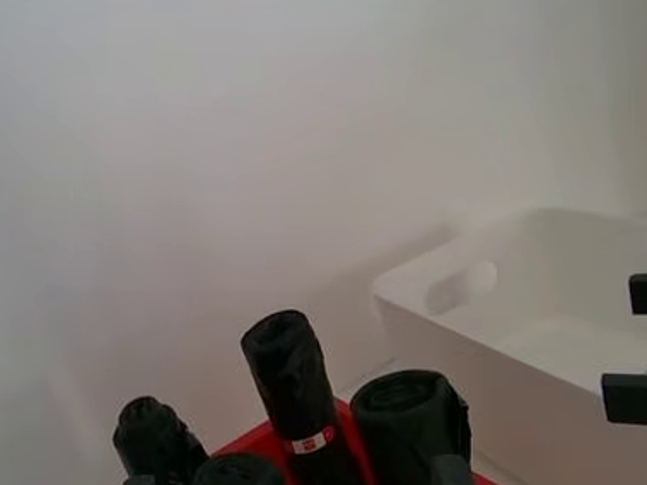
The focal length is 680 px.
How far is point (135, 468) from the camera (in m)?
0.361
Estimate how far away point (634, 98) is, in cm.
76.7
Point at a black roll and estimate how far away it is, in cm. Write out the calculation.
Position in the image: (282, 349)
Edge pixels: (280, 438), (337, 416)
Size in the image = sqrt((337 - 280)^2 + (438 - 416)^2) = 61 px
Real size ≈ 3.9 cm
Distance = focal length * real size / size in the image = 680 * 3.9 / 61 = 43.5 cm
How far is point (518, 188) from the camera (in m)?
0.704
